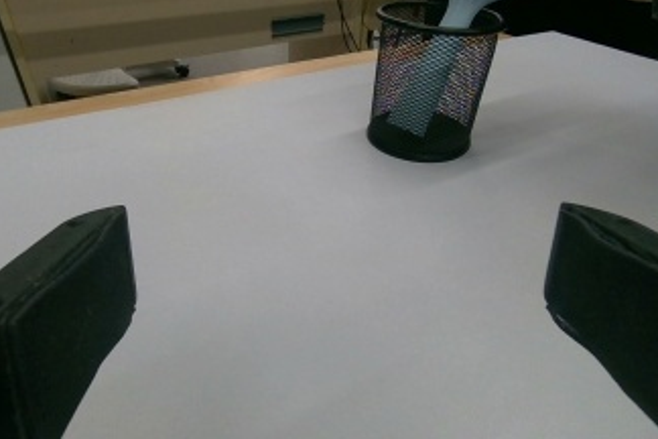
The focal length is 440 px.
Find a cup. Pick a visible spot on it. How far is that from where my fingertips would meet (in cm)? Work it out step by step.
Where the fingertips would meet: pixel (330, 224), depth ≈ 11.4 cm
Cup: pixel (433, 61), depth ≈ 29.4 cm
Ahead = object depth - fingertip depth = 29.4 - 11.4 = 18.0 cm
Right of the fingertips ≈ 8.4 cm
Down from the fingertips ≈ -9.6 cm
Straight-line distance = √(ahead² + right² + down²) = √(18.0² + 8.4² + (-9.6)²) = 22.1 cm
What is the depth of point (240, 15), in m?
1.453
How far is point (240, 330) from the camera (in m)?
0.205
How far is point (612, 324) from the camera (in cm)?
7.3
